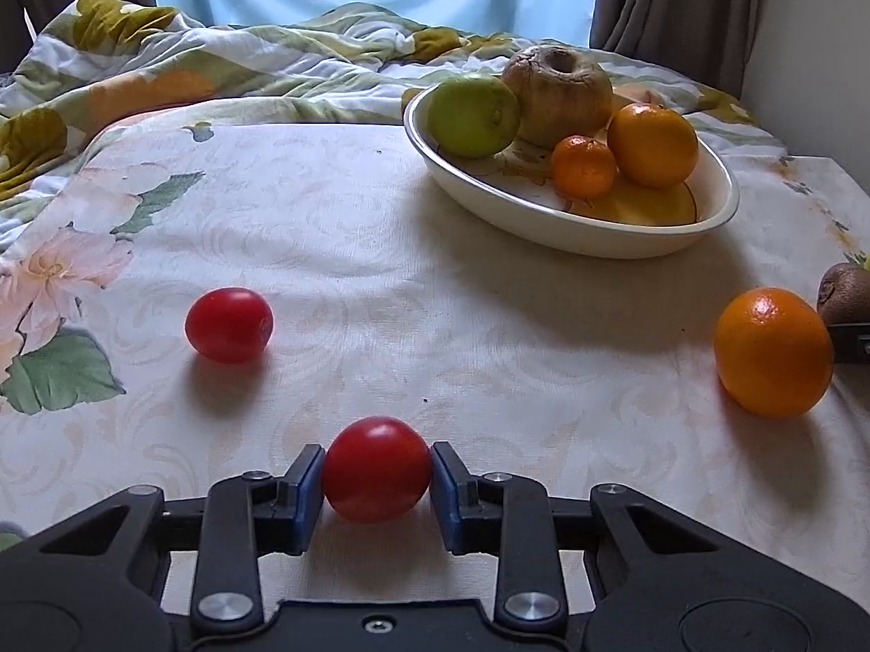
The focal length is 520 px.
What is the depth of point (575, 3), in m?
1.211
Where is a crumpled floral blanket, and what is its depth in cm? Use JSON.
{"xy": [30, 83], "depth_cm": 78.3}
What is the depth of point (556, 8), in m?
1.230
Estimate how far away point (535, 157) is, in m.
0.296
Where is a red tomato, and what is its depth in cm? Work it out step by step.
Location: (377, 467)
Endpoints: (377, 416), (377, 522)
Apparent size = 522 − 416 = 106 px
Real size ≈ 2.9 cm
Distance from the camera = focal length × real size ÷ apparent size = 520 × 2.9 ÷ 106 = 14.2 cm
